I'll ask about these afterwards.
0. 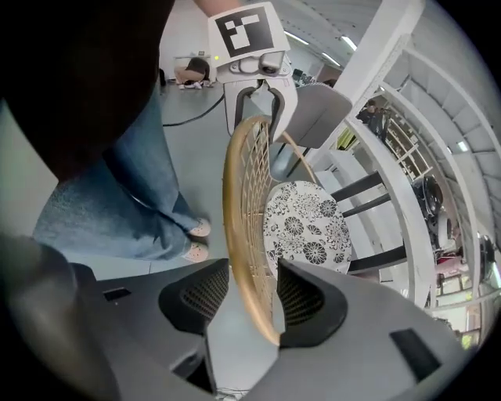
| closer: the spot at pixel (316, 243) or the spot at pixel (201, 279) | the spot at pixel (201, 279) |
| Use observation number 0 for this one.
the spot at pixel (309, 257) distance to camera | 13.7 inches |
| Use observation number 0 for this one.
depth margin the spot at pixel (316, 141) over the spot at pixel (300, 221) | 8.7 inches |
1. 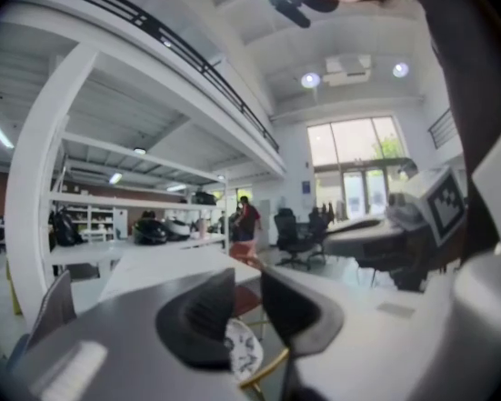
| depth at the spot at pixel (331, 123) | 136.1 inches |
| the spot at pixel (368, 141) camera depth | 113.7 inches |
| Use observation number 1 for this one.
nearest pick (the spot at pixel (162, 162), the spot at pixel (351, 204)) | the spot at pixel (162, 162) |
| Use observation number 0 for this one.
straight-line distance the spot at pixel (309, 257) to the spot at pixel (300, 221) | 5.3 inches |
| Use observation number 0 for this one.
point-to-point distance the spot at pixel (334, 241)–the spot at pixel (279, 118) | 18.7 inches |
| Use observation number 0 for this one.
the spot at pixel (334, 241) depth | 15.8 inches |
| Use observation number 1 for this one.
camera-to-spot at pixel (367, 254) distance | 5.1 inches |
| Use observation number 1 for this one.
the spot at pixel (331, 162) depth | 134.5 inches |
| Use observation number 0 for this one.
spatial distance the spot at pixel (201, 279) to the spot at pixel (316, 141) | 33.5 inches |
